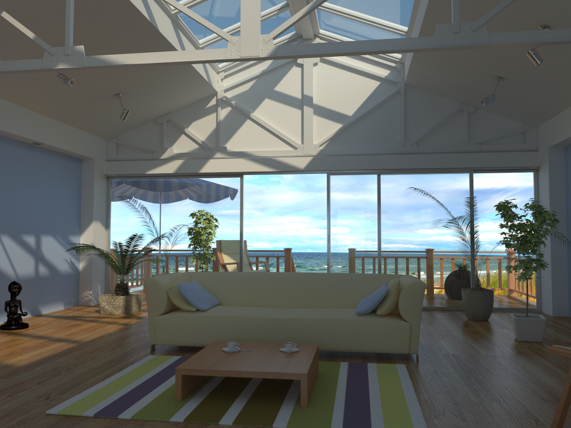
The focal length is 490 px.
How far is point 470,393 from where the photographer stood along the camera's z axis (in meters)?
3.17

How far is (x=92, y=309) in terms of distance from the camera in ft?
22.8

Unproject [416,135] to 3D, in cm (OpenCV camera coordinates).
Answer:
(190, -113, 715)

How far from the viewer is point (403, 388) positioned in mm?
3236

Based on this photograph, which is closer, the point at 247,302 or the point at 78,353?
the point at 78,353

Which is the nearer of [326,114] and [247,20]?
[247,20]

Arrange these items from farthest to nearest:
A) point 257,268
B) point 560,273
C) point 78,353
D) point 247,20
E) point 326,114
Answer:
point 257,268
point 326,114
point 560,273
point 78,353
point 247,20

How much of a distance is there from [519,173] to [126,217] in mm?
5870

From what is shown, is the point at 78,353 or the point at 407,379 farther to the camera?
the point at 78,353

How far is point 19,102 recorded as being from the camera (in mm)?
5728

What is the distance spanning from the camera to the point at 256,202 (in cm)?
1391

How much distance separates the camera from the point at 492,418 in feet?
8.95

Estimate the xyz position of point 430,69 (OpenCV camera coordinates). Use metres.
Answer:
(1.85, -1.84, 6.31)

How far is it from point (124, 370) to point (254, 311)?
46.3 inches

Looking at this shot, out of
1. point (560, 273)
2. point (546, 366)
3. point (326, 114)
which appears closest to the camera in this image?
point (546, 366)

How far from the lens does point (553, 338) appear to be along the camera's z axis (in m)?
4.95

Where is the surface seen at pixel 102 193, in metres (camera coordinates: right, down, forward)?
(-2.84, -0.32, 7.68)

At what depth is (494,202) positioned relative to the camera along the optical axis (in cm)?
697

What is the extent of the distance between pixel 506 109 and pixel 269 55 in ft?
14.8

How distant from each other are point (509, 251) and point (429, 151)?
178 cm

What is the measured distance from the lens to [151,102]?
7.08 meters

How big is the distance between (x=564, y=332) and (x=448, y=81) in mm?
3334

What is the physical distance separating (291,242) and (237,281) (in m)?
9.00
